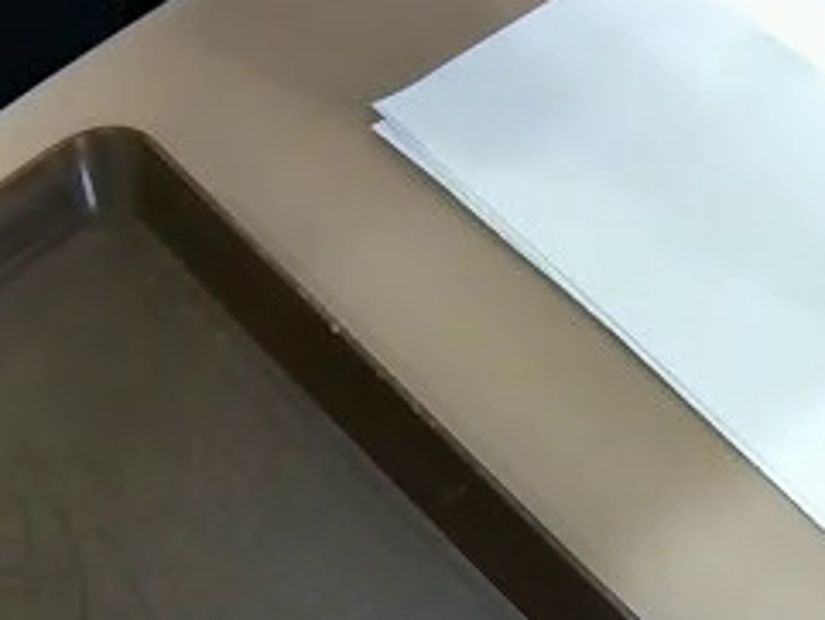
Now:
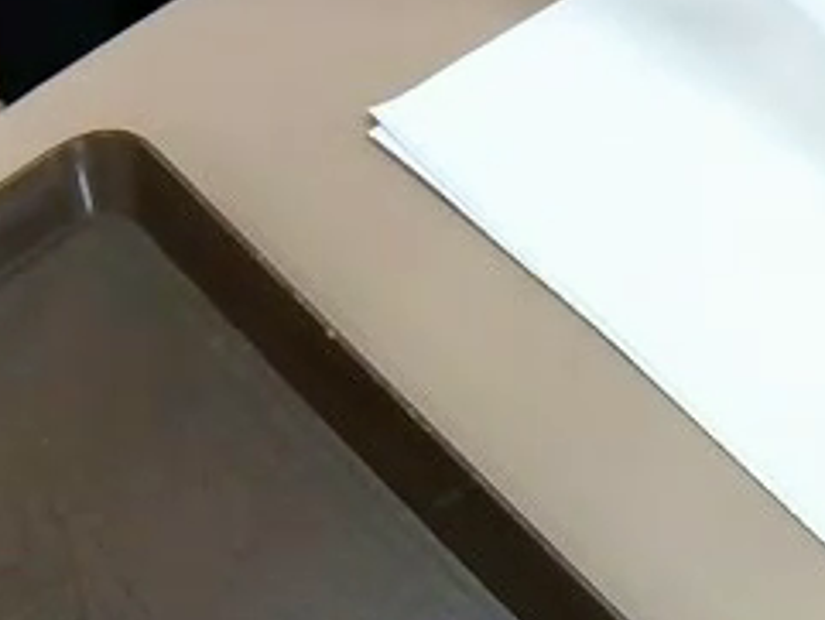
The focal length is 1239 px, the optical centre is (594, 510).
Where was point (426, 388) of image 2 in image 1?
[430, 383]
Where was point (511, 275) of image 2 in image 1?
[515, 269]
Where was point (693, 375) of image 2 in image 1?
[698, 368]
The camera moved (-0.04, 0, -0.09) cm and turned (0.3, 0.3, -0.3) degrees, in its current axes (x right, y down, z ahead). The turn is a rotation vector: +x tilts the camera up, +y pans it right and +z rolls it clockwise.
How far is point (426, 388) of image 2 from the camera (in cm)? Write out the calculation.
Match in image 1: (430, 383)
Lens distortion: small
Corrected for the turn = (430, 383) rotated by (-0.3, -0.3, 0.3) degrees = (424, 389)
Shift in x = 424 - 426 = -2 px, too small to triangulate
Depth ~ 44.8 cm
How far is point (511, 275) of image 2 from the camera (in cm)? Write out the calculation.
Match in image 1: (515, 269)
Lens distortion: small
Corrected for the turn = (515, 269) rotated by (-0.3, -0.3, 0.3) degrees = (510, 275)
Shift in x = 510 - 511 = -1 px, too small to triangulate
Depth ~ 47.3 cm
